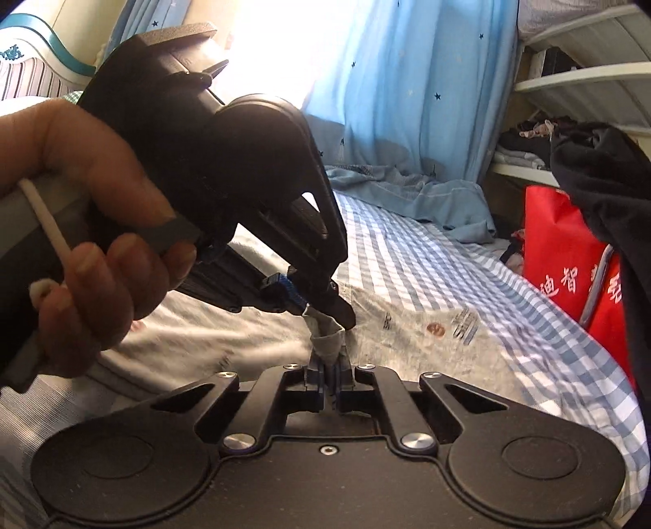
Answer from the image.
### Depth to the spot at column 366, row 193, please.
1.130 m

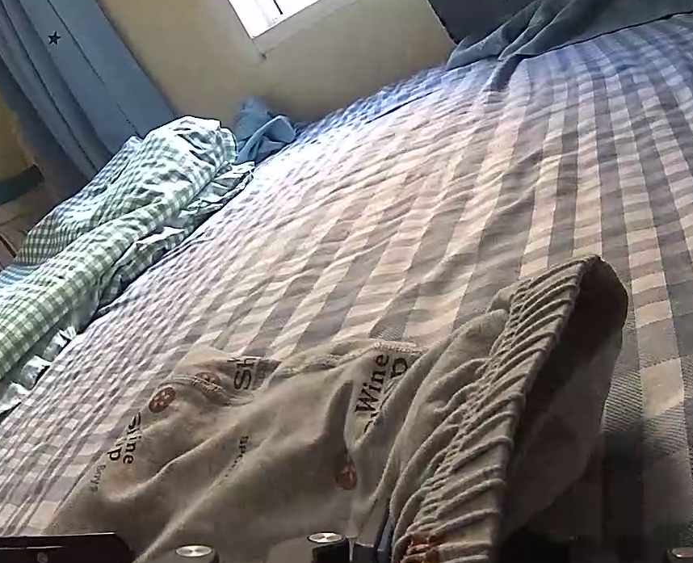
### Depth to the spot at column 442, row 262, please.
0.375 m

